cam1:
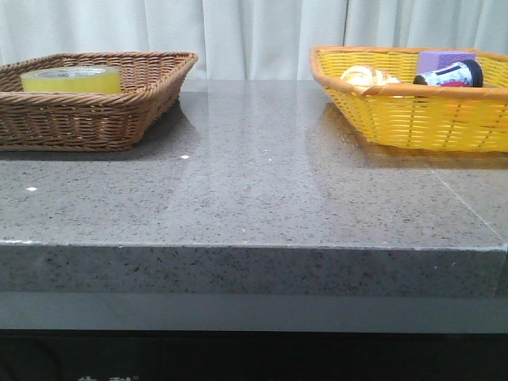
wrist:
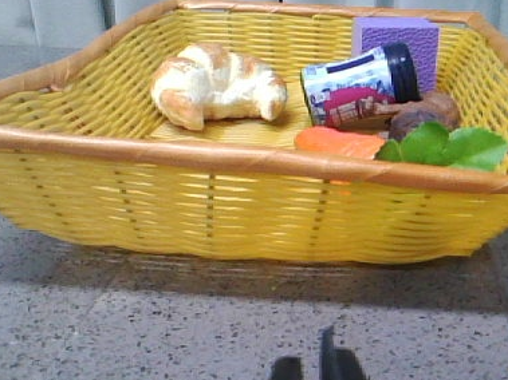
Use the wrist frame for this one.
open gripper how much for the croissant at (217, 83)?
2.3 inches
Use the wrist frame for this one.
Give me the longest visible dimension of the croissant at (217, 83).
3.7 inches
